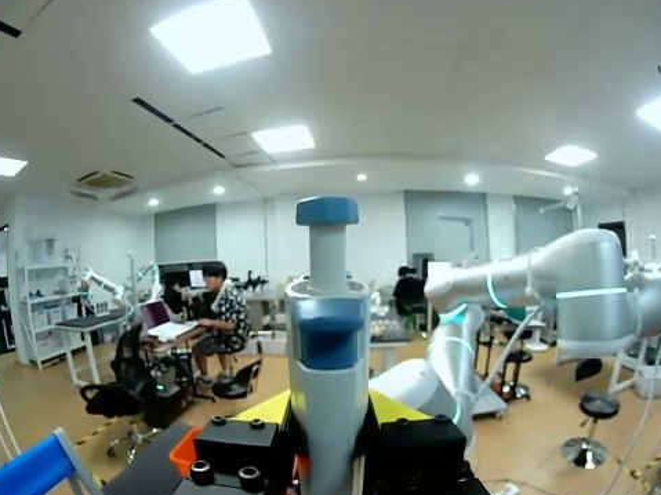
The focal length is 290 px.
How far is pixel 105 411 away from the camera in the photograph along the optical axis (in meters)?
1.178

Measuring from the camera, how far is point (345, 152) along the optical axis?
372.2 cm

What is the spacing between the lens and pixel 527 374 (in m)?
2.488

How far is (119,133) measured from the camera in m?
2.164

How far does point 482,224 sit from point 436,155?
2.303m

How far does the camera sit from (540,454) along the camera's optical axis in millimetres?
1197

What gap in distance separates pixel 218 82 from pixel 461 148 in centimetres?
290.6

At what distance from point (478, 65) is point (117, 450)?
382.8 centimetres

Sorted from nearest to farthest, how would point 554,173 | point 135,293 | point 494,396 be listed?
point 494,396, point 135,293, point 554,173

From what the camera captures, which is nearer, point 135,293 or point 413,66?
point 413,66

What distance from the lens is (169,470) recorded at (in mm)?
496

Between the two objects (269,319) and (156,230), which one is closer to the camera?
(269,319)

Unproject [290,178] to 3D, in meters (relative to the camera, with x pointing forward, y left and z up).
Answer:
(4.488, 0.618, 1.089)

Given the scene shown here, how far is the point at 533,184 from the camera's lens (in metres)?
4.274

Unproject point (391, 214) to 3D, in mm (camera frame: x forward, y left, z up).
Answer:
(5425, -1136, 635)

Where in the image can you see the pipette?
[327,393]

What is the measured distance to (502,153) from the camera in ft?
11.023

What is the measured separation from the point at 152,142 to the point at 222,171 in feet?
4.471
